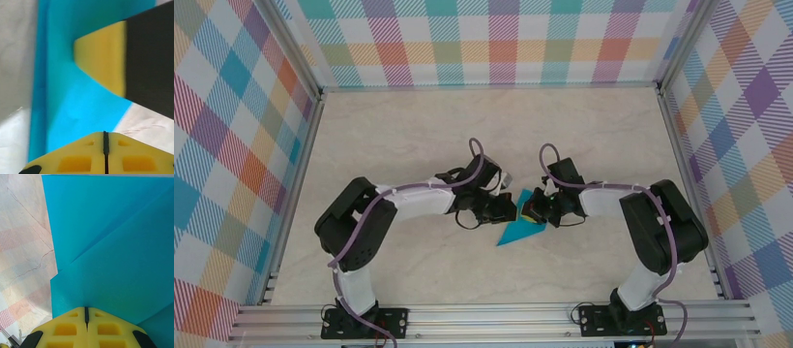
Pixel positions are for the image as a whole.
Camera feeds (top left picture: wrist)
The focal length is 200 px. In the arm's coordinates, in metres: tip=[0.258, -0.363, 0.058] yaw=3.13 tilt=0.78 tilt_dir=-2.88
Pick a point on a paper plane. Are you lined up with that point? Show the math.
Paper plane: pixel (92, 9)
Going straight down, the gripper lands at: (59, 113)
Error right in the picture ≈ 0.025 m
Error up in the picture ≈ 0.059 m
Picture right, in the arm's axes = (cos(yaw), sin(yaw)) = (cos(3.13), sin(3.13)) = (-1.000, 0.012)
Picture up, in the arm's axes = (-sin(yaw), cos(yaw)) = (-0.012, -1.000)
Move = error right * picture right + error up * picture up = 0.025 * (-1.000, 0.012) + 0.059 * (-0.012, -1.000) = (-0.026, -0.059) m
Goal = tip + move = (0.258, -0.363) + (-0.026, -0.059) = (0.232, -0.422) m
Length of the move = sqrt((-0.026)^2 + (-0.059)^2) = 0.064 m
Lined up (within 0.02 m)? 0.064 >= 0.02, so no
